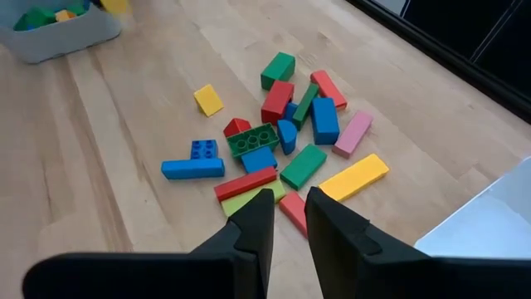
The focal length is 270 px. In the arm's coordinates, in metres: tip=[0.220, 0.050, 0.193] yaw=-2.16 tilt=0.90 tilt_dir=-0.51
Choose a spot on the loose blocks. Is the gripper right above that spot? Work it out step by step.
Loose blocks: pixel (282, 141)
Where the gripper would land: (294, 267)
Error right in the image ≈ -0.009 m
Error up in the image ≈ 0.150 m
Image right, in the arm's axes = (cos(yaw), sin(yaw)) = (cos(-2.16), sin(-2.16)) = (-0.556, -0.831)
Image up, in the arm's axes = (-sin(yaw), cos(yaw)) = (0.831, -0.556)
Move = error right × image right + error up × image up = -0.009 × (-0.556, -0.831) + 0.150 × (0.831, -0.556) = (0.130, -0.076) m
Target = tip + move = (0.220, 0.050) + (0.130, -0.076) = (0.350, -0.026) m
Distance to move = √(0.130² + (-0.076)²) = 0.151 m
Lined up (within 0.02 m)? 0.151 ≥ 0.02, so no
